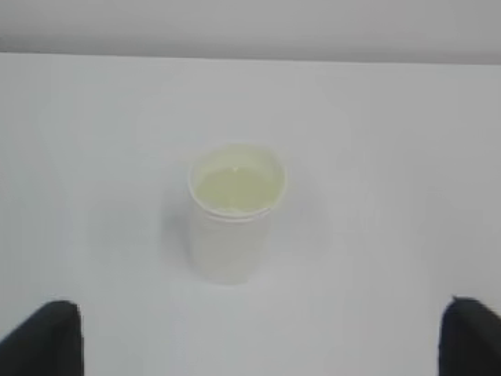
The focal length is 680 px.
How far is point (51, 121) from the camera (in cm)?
60.5
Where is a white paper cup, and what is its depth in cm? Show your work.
Pixel: (226, 236)
Edge pixels: (237, 145), (237, 283)
Size in pixels = 283 − 145 = 138 px
Real size ≈ 10.0 cm
Distance from the camera = focal length × real size / size in pixels = 680 × 10.0 / 138 = 49.3 cm
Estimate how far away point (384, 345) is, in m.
0.469
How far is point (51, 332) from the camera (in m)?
0.104
